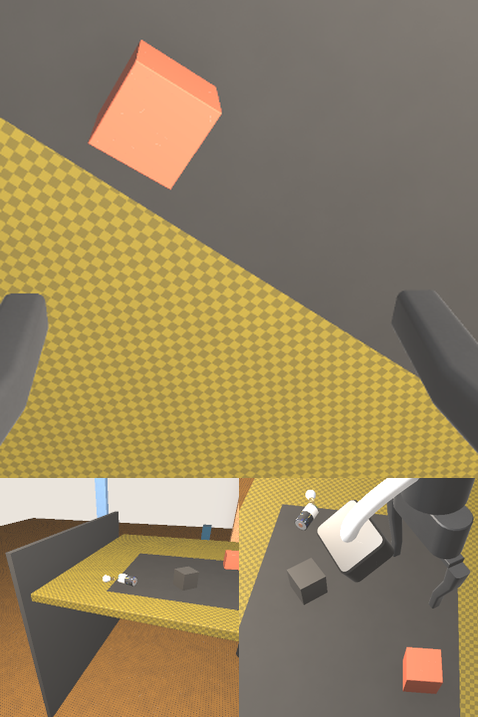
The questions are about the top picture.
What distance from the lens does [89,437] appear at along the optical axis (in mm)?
580

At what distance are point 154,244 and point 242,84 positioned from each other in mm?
145

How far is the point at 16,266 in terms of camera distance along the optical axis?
1.565ft

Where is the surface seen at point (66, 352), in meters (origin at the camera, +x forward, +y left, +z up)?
(0.525, 0.154, -0.102)

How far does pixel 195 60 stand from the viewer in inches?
16.17

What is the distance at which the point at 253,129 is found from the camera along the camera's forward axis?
440 millimetres

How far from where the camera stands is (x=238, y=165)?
0.452 metres

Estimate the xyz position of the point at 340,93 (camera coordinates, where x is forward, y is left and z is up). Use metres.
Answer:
(0.433, -0.071, 0.103)

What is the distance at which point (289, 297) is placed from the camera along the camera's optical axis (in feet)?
1.695

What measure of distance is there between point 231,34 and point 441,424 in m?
0.430

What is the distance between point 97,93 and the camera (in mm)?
415

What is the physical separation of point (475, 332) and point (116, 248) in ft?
1.073

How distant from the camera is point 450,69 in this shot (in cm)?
43.3

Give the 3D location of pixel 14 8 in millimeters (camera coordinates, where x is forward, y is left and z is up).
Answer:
(382, 147, 151)

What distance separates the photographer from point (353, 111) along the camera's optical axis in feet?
1.445
